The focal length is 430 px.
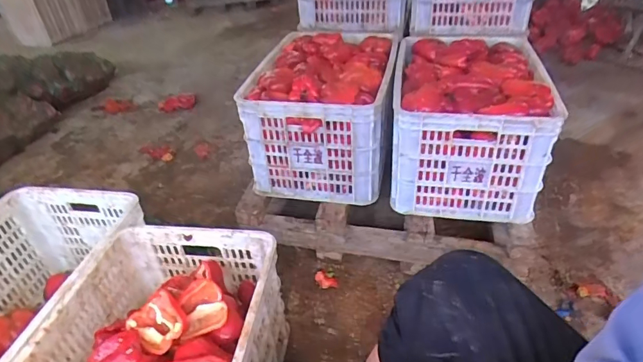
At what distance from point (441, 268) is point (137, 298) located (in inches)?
27.99

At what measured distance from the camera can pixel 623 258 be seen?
1.13 metres

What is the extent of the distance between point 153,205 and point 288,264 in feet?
1.74

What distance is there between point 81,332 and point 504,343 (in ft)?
2.41

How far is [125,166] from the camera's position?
1.66 meters

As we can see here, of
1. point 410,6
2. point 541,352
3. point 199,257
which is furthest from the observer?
point 410,6

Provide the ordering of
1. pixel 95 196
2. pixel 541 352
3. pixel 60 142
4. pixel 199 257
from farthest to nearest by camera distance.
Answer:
pixel 60 142
pixel 95 196
pixel 199 257
pixel 541 352

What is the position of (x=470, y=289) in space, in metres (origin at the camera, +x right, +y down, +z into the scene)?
(0.187, 0.137, 0.545)

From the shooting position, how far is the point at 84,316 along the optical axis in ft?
2.67

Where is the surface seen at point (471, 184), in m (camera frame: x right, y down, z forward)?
(0.353, 0.008, 1.017)

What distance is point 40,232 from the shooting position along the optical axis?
3.693 feet

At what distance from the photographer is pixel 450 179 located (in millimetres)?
1022

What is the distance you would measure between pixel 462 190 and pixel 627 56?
5.314ft

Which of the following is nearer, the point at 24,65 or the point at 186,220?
the point at 186,220

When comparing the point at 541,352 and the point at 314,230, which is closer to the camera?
the point at 541,352

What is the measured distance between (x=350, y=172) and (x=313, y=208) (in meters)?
0.19

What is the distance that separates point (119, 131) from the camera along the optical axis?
73.11 inches

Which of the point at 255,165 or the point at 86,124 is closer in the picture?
the point at 255,165

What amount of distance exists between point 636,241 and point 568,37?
1.51m

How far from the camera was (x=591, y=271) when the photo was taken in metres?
1.11

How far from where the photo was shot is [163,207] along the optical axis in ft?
4.69

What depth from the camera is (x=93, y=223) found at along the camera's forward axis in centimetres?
109.5

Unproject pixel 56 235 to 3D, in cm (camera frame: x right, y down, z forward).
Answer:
(-70.0, 14.5, 114.8)
